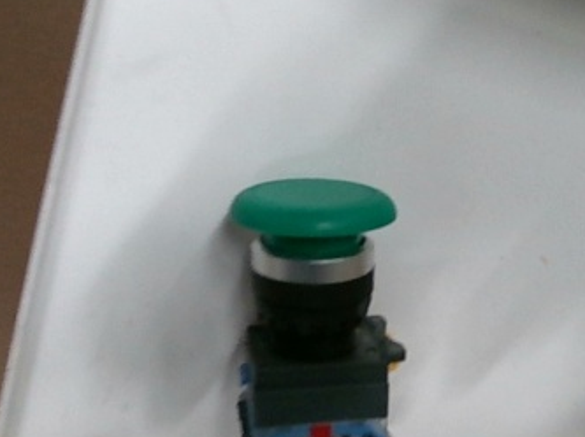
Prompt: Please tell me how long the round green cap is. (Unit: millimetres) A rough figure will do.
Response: Approximately 45 mm.

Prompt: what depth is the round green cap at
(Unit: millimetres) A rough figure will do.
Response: Approximately 186 mm.

